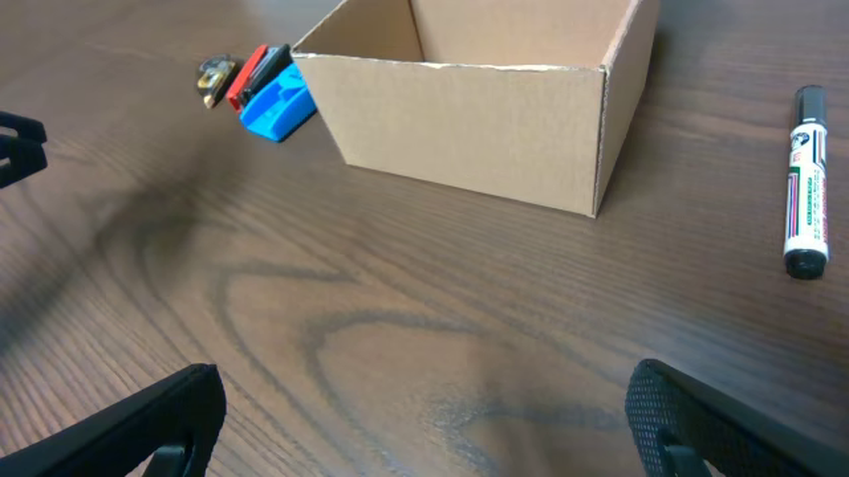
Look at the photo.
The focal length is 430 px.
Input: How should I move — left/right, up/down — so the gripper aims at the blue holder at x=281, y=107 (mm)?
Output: left by 126, up by 17
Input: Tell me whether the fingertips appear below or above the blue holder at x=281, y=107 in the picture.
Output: below
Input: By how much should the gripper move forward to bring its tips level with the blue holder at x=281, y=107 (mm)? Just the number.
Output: 323
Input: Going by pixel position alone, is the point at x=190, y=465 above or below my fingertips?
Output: below
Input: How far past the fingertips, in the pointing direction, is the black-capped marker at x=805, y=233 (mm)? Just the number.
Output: 115
